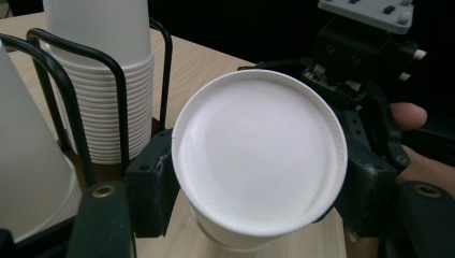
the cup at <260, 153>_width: 5.5 cm.
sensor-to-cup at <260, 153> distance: 7.7 cm.
